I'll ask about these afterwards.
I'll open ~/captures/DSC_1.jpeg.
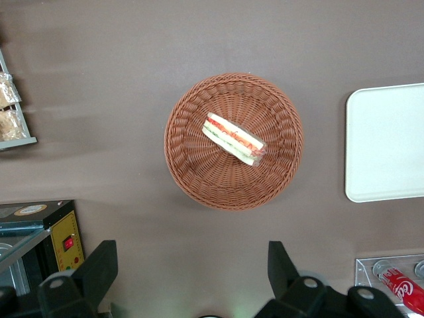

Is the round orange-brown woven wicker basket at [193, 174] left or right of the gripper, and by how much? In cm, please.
left: 3.3

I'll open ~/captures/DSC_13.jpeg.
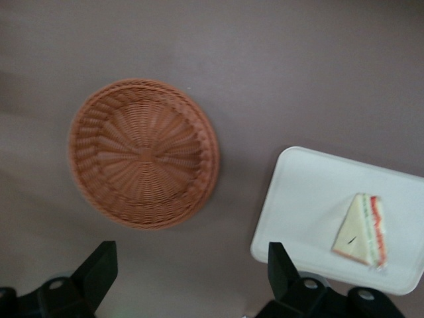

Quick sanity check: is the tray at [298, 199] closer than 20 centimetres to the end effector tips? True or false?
false

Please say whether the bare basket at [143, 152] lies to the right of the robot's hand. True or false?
false

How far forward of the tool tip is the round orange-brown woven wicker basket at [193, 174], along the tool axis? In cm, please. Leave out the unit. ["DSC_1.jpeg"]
43.2

